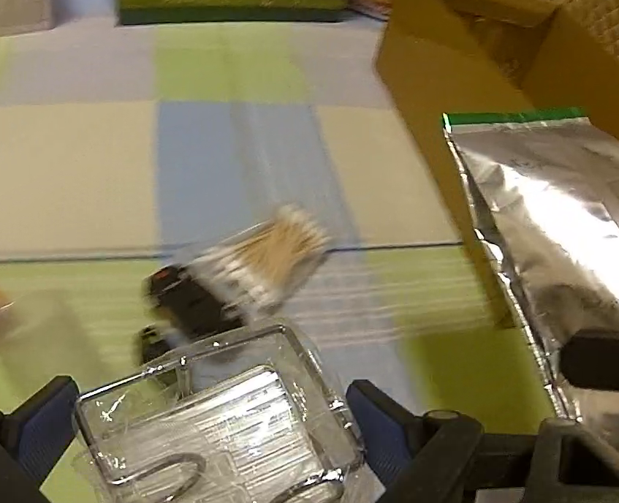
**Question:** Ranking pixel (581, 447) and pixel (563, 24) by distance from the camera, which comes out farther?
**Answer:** Pixel (563, 24)

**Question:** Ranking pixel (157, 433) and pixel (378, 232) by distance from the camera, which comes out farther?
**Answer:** Pixel (378, 232)

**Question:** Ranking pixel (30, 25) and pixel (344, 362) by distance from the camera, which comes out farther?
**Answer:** Pixel (30, 25)

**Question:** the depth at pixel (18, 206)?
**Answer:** ~0.344 m

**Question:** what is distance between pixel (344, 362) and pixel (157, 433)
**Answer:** ~0.206 m

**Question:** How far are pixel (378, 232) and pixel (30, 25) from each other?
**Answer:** ~0.413 m

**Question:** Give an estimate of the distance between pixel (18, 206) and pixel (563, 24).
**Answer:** ~0.592 m

